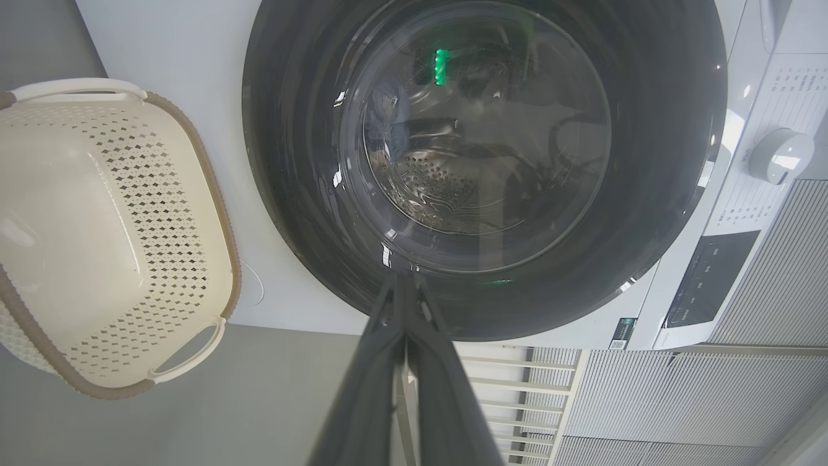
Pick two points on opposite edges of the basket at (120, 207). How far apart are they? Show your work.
Actual size ≈ 30.3 cm
Edge pixels: (120, 81), (120, 397)
Apparent size = 397 - 81 = 316 px
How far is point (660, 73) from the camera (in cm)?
27.3
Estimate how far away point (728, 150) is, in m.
0.299
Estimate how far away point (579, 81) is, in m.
0.306
